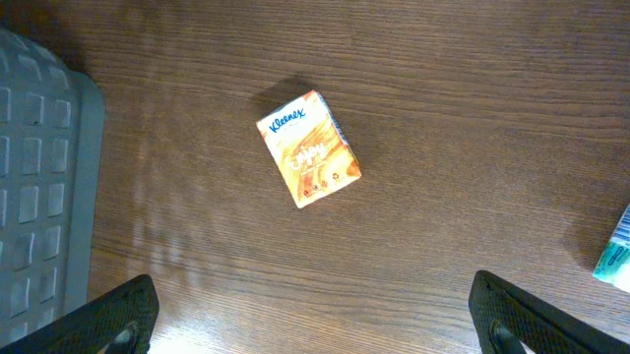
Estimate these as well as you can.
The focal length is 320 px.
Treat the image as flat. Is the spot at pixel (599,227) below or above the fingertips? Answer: above
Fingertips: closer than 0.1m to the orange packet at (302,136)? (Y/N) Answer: N
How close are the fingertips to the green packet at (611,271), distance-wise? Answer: 23.2cm
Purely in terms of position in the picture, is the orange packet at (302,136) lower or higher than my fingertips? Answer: higher
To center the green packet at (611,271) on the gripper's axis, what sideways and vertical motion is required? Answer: right 19.8cm / down 7.8cm
